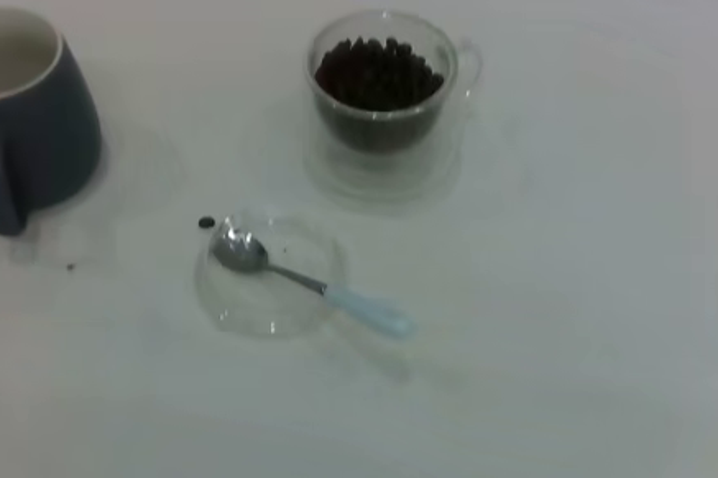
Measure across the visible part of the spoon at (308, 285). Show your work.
Physical span ≈ 13.2 cm
Edges: (211, 237), (408, 335)
Span in the image = sqrt((408 - 211)^2 + (335 - 237)^2) = 220 px
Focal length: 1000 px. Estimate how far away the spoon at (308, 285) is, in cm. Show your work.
Distance from the camera = focal length * physical span / span in the image = 1000 * 13.2 / 220 = 60.0 cm
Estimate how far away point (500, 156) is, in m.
0.632
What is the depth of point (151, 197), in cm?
60.7
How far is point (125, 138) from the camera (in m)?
0.632
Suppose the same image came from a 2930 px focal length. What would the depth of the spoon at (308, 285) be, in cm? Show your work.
Distance from the camera = focal length * physical span / span in the image = 2930 * 13.2 / 220 = 175.8 cm
